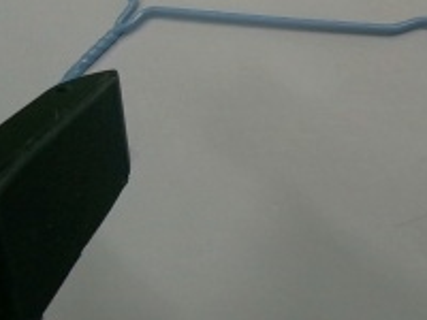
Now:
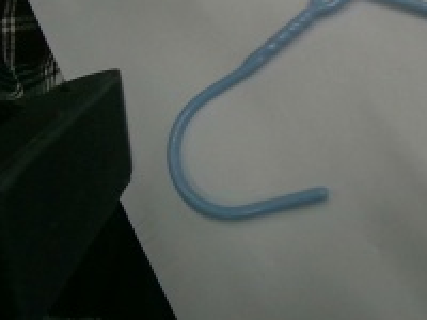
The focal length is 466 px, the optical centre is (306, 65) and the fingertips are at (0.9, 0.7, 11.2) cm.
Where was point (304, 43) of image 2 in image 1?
[111, 56]
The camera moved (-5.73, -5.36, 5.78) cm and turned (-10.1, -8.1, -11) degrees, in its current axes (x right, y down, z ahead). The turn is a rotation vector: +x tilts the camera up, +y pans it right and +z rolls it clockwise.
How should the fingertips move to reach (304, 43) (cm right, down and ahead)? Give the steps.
In image 1: (111, 56)
Lens distortion: small
Corrected for the turn = (111, 56) rotated by (10.1, 8.1, 11) degrees = (193, -55)
Shift in x = 193 − 304 = -111 px
Pixels from centre = 193 − 306 = -113 px
Depth = (focal length × move right − pixels from centre × move ahead) ÷ shift = (466 × (-5.73) − (-113) × 5.78) ÷ (-111) = (-2670.18 − (-653.14)) ÷ (-111) = -2017.04 ÷ (-111) = 18.2 cm
Right of the camera = (x − centre x) × depth ÷ focal length = (304 − 306) × 18.2 ÷ 466 = -0.1 cm
Down from the camera = (y − centre y) × depth ÷ focal length = (43 − 65) × 18.2 ÷ 466 = -0.9 cm
From the fingertips = (right, down, depth) − fingertips = (-0.1, -0.9, 18.2) − (0.9, 0.7, 11.2) = (-1.0, -1.6, 7.0) cm
Between the fingers? no
